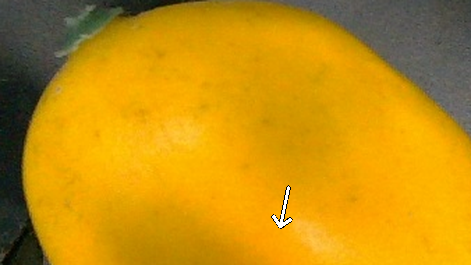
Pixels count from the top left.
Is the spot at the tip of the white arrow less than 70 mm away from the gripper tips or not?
yes
